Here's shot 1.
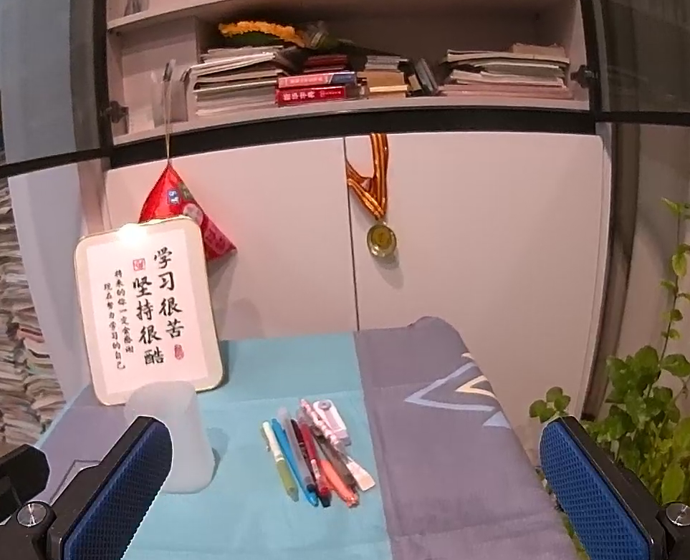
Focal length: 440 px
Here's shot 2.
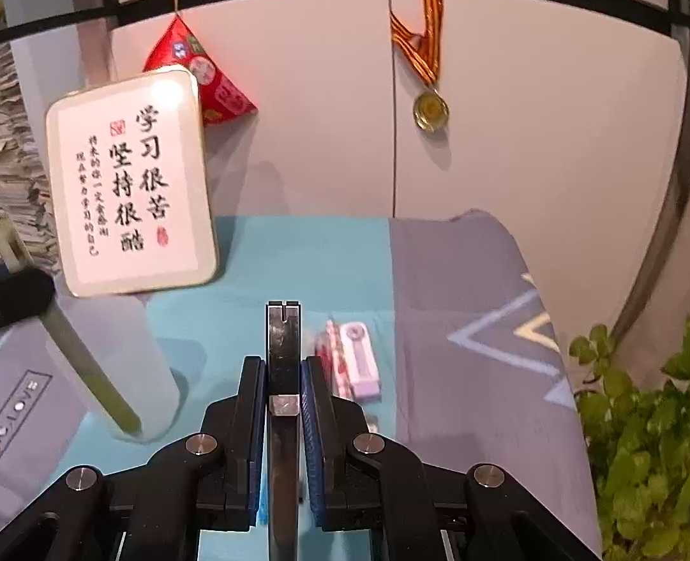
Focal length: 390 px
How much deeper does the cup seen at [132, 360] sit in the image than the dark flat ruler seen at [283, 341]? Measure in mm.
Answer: Along the optical axis, the cup seen at [132, 360] lies beyond the dark flat ruler seen at [283, 341] by 97 millimeters.
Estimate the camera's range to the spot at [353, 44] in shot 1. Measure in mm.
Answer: The spot at [353, 44] in shot 1 appears at a camera distance of 887 millimeters.
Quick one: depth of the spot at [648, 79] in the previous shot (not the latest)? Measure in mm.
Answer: Along the camera's viewing axis, the spot at [648, 79] in the previous shot (not the latest) is 623 millimeters out.
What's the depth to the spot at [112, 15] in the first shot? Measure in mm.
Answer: The spot at [112, 15] in the first shot is at a depth of 739 millimeters.
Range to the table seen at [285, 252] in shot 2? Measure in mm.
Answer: The distance from the camera to the table seen at [285, 252] in shot 2 is 448 millimeters.
